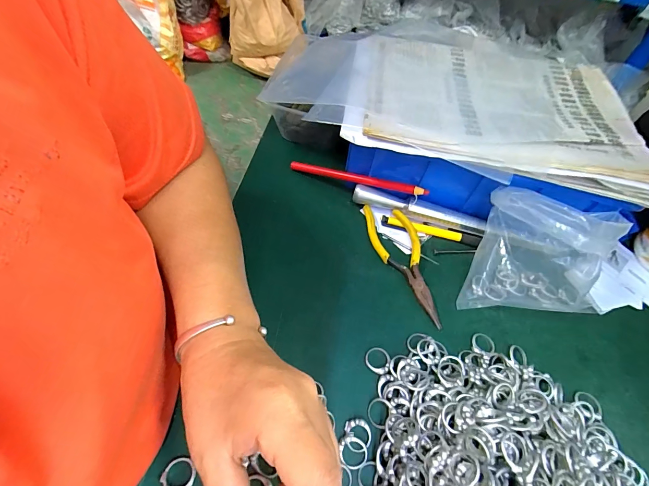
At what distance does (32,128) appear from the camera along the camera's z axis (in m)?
0.134

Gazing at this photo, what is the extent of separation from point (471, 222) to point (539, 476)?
227mm

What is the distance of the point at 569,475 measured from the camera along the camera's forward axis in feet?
0.679

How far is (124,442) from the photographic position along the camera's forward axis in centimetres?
19.4

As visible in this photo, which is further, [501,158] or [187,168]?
[501,158]

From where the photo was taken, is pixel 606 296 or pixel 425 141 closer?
pixel 425 141

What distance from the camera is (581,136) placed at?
309 mm

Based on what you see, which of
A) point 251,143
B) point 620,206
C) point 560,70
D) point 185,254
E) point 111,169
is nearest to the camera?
point 111,169

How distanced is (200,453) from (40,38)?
19.7cm

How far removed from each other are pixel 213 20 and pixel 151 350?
2250mm

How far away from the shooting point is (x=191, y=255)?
9.11 inches

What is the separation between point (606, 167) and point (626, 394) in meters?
0.203

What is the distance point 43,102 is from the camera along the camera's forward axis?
137 mm

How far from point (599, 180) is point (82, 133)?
377 millimetres

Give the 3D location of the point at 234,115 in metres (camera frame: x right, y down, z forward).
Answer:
(-0.447, -0.634, 1.643)

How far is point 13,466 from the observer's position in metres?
0.144

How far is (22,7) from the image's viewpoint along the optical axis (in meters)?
0.126

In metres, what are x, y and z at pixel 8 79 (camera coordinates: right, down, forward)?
(-0.120, -0.062, 0.126)

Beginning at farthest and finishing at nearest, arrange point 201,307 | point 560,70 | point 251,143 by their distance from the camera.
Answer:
point 251,143 → point 560,70 → point 201,307

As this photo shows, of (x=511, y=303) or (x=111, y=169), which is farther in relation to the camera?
(x=511, y=303)

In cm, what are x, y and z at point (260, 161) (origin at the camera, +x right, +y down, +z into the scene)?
(-7.8, -9.9, 40.0)

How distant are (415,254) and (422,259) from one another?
18 millimetres

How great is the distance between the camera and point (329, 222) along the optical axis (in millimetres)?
367
